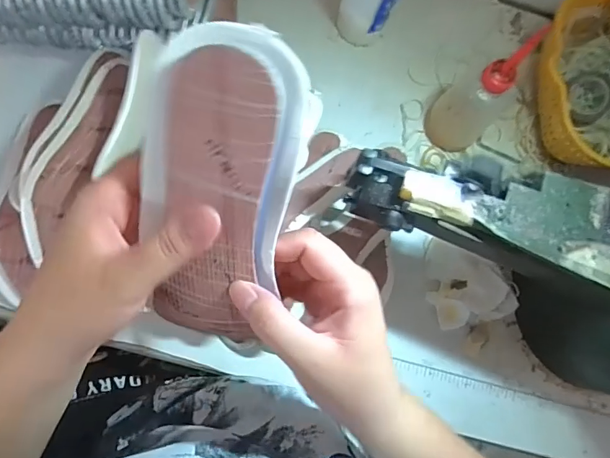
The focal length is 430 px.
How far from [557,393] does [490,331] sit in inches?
4.41

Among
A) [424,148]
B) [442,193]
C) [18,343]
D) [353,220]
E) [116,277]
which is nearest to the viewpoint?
[116,277]

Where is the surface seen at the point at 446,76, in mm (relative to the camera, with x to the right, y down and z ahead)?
(169, -182, 536)

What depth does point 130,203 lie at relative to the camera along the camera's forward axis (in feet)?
0.78

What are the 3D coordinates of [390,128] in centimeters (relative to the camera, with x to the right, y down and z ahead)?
(10.0, -11.6, 51.6)

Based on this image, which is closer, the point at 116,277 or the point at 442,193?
the point at 116,277

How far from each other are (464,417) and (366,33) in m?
0.45

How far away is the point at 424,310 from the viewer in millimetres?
493

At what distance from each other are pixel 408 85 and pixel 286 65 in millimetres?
370

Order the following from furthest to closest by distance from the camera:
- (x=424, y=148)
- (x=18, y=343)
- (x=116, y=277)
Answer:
1. (x=424, y=148)
2. (x=18, y=343)
3. (x=116, y=277)

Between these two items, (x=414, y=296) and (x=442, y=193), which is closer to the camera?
(x=442, y=193)

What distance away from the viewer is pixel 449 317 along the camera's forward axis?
0.49 m

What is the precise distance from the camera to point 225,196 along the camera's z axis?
22.3 centimetres

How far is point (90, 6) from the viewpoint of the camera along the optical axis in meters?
0.37

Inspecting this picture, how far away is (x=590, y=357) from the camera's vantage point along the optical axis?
475mm

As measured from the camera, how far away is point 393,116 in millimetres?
520

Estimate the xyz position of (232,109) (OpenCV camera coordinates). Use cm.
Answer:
(-3.4, -5.5, 20.5)

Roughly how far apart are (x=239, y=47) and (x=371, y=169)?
168 mm

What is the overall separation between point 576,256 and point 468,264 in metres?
0.17

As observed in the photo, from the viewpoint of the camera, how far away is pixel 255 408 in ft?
1.19

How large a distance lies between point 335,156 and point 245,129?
0.804 ft

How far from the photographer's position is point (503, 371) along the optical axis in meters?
0.49

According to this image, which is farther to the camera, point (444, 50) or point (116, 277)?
point (444, 50)
